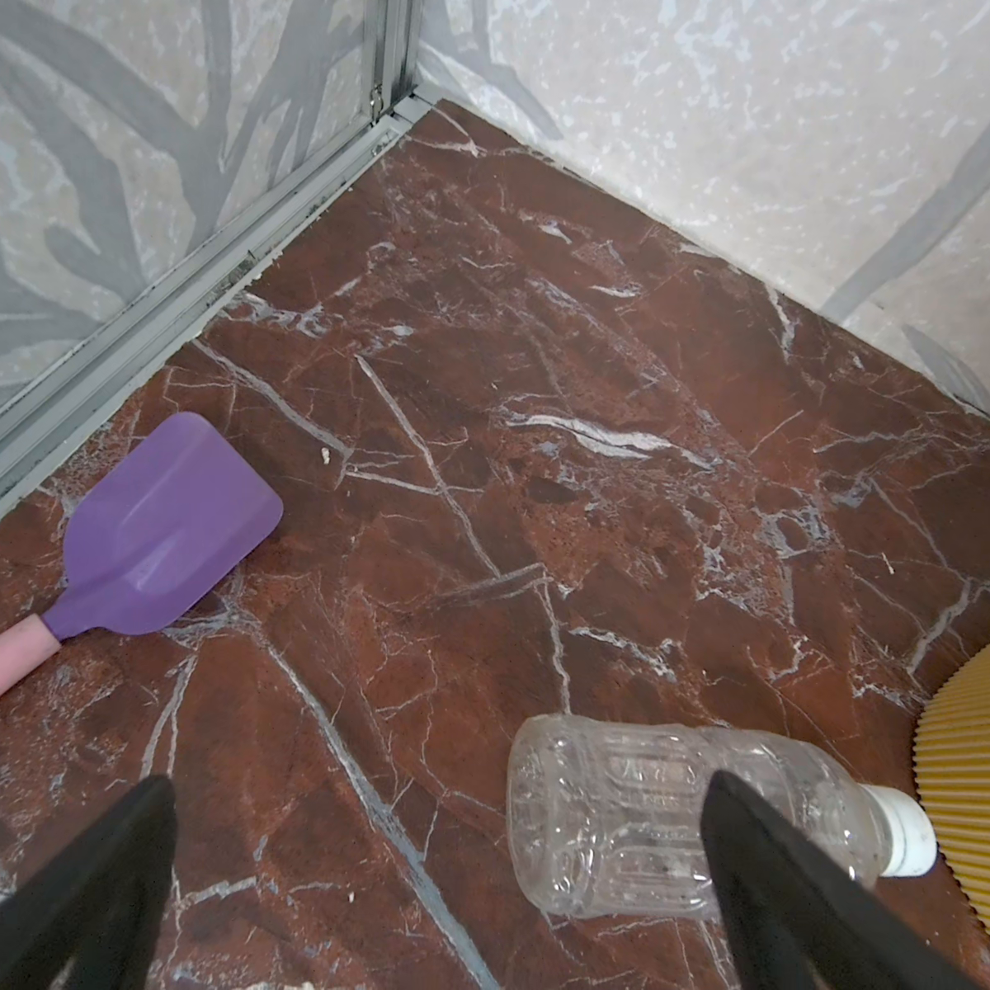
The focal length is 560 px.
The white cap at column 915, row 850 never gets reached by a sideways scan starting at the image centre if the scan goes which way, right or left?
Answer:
Left
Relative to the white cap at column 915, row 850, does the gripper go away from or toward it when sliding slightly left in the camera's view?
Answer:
Away from
